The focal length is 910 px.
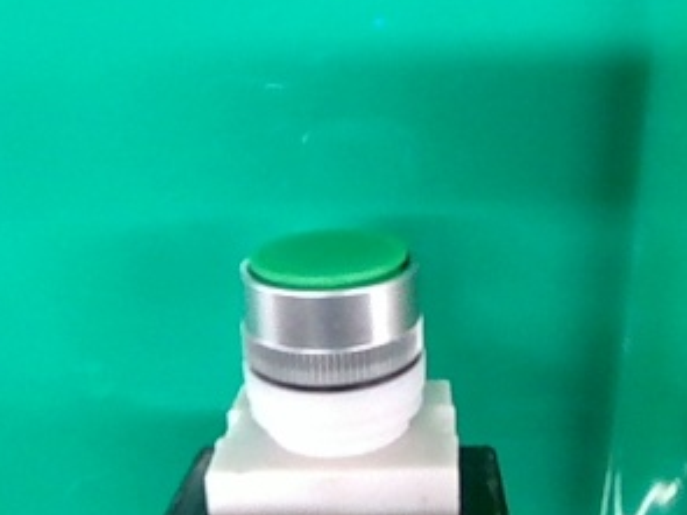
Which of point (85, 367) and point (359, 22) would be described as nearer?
point (359, 22)

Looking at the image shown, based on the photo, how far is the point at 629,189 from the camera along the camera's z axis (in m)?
0.168

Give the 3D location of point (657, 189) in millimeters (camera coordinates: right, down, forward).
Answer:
(58, -12, 162)

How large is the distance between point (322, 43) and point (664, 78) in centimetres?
6.2

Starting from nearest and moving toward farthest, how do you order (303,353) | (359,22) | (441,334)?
(303,353), (359,22), (441,334)

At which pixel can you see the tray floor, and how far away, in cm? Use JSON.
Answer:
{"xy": [3, 50], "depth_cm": 16.7}

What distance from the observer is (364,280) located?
5.31 inches

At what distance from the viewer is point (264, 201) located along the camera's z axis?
0.572ft

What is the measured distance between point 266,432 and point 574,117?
0.079 m

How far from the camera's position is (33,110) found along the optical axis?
0.171m

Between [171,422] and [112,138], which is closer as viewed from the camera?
[112,138]

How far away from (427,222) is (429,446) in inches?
1.95

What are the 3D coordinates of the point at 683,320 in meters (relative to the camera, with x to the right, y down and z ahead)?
(0.061, 0.011, 0.159)

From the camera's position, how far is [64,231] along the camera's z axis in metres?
0.179

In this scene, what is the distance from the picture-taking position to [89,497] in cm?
20.1

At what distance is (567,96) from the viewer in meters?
0.163

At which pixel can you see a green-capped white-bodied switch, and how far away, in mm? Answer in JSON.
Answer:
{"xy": [331, 385], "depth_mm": 134}

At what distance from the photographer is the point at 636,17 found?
0.156 meters
